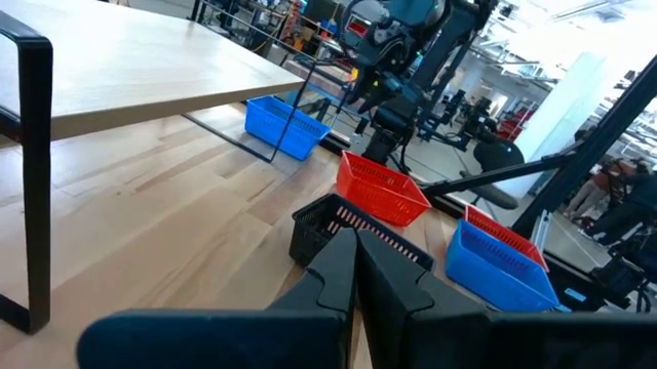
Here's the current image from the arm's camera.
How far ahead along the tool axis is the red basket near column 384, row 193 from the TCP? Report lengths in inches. About 16.3 in.
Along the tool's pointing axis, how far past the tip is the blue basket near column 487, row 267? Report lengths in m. About 0.307 m.
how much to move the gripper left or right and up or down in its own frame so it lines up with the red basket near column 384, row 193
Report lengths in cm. 7.6 cm to the right and 13.9 cm down.
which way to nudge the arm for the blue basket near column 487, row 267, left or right Right.
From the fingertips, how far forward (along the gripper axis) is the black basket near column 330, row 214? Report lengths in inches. About 12.0 in.
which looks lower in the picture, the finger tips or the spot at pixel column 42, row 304 The spot at pixel column 42, row 304.
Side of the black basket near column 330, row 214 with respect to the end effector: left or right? Left.
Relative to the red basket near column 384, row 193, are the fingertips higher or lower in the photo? Lower.
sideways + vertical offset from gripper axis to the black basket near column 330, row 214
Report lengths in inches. 0.5 in to the left and 5.0 in down.
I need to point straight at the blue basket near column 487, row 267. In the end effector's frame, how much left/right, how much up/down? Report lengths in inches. 8.3 in to the right and 8.3 in down.
